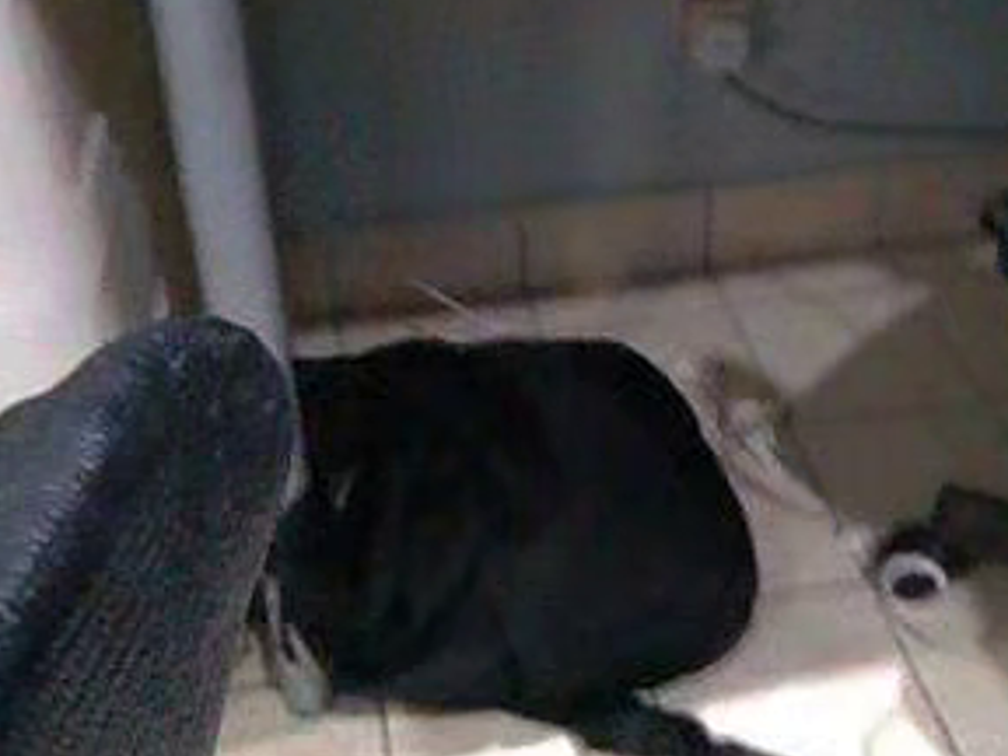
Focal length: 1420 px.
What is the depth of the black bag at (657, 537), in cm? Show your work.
True span ≈ 23.9 cm
Endpoints: (584, 743), (699, 423)
Span in the image = sqrt((699 - 584)^2 + (743 - 423)^2) = 340 px
Distance = focal length * true span / span in the image = 1420 * 23.9 / 340 = 99.8 cm
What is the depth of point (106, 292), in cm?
77.9
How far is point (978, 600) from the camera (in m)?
1.046
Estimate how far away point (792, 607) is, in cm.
104.6
